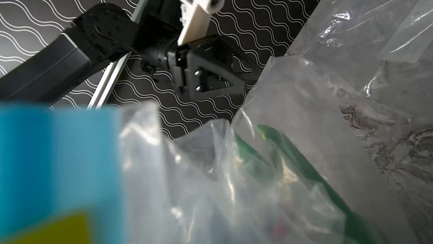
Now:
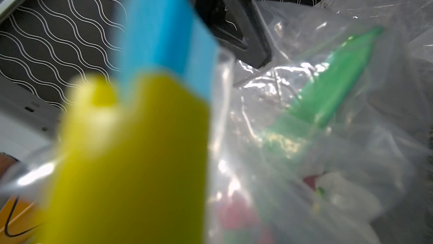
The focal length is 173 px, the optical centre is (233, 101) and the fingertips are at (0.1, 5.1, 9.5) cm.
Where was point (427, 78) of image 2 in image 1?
[406, 78]
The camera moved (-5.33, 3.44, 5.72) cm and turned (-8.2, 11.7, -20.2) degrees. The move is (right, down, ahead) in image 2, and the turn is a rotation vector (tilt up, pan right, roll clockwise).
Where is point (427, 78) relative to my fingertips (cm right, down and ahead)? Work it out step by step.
Match in image 1: (406, 78)
Lens distortion: small
Without the rotation = (406, 78) rotated by (8.2, -11.7, 20.2) degrees = (349, 105)
Disparity in x = 349 - 427 = -78 px
Pixels from centre = 349 - 233 = 116 px
Depth = (focal length * move right - pixels from centre * move ahead) / disparity = (173 * (-5.33) - 116 * 5.72) / (-78) = (-922.09 - 663.52) / (-78) = -1585.61 / (-78) = 20.3 cm
Right of the camera ≈ 22.9 cm
Down from the camera ≈ -2.6 cm
From the fingertips = (right, down, depth) - fingertips = (22.9, -2.6, 20.3) - (0.1, 5.1, 9.5) = (22.8, -7.7, 10.8) cm
Is that point where the fingertips would close? no
